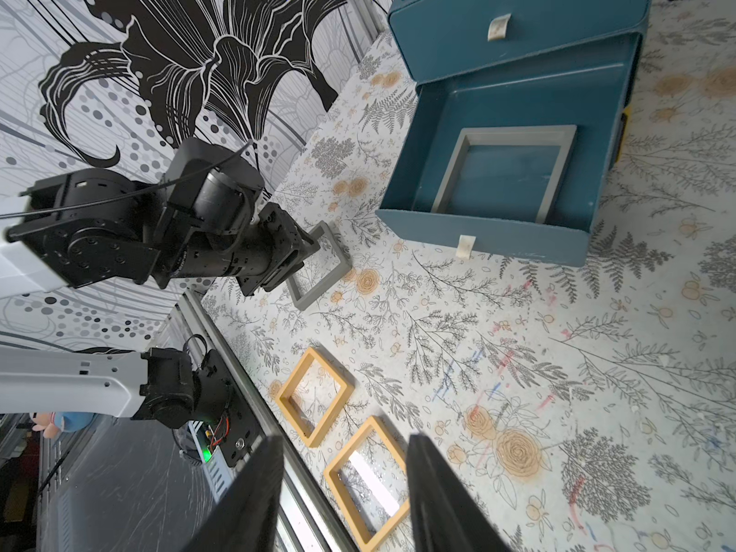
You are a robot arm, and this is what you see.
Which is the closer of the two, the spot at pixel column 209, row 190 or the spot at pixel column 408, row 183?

spot at pixel column 209, row 190

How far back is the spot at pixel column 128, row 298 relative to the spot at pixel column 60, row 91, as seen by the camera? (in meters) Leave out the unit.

0.189

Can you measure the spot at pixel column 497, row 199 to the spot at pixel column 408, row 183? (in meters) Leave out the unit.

0.100

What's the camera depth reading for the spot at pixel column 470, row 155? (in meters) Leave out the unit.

0.377

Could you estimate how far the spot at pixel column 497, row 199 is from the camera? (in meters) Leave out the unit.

0.344

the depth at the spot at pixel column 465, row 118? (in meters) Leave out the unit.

0.385

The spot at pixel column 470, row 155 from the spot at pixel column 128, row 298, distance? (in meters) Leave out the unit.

0.720

